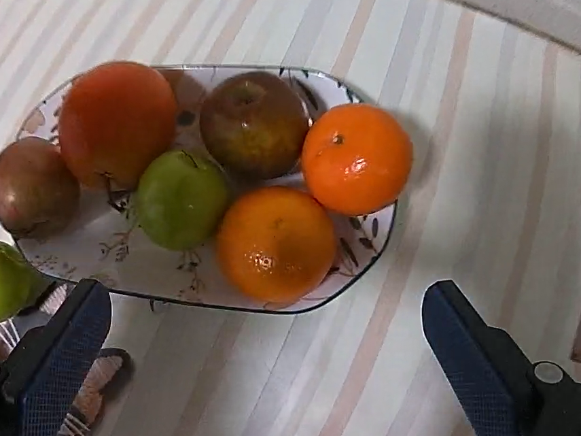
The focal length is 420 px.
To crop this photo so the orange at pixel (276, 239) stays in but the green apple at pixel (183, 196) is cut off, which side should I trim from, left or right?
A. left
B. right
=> A
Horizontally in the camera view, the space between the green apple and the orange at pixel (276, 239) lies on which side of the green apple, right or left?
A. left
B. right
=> B
